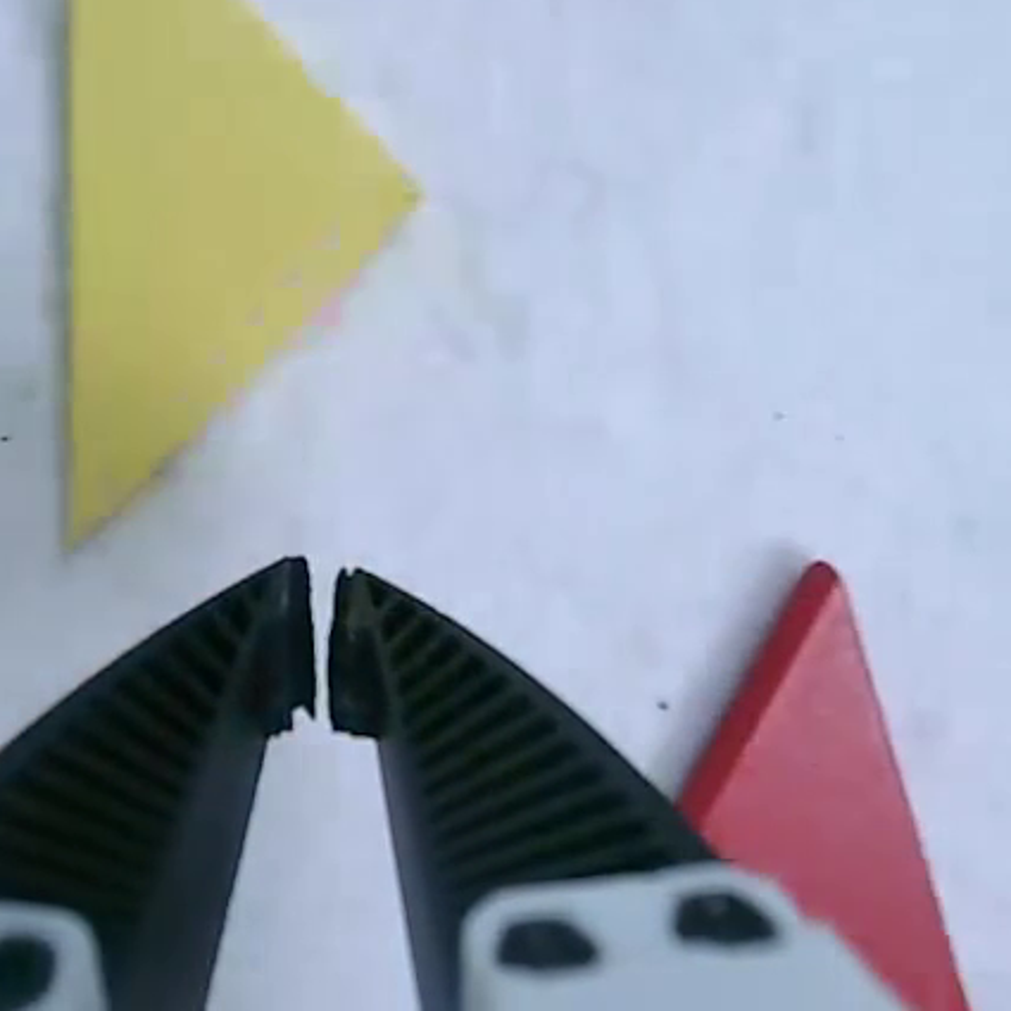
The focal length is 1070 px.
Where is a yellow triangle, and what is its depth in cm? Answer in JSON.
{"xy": [186, 203], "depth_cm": 14.1}
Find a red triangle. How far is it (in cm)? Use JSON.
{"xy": [829, 783], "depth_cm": 15.0}
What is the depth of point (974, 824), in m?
0.157
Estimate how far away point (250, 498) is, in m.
0.153
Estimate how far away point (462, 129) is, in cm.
14.5
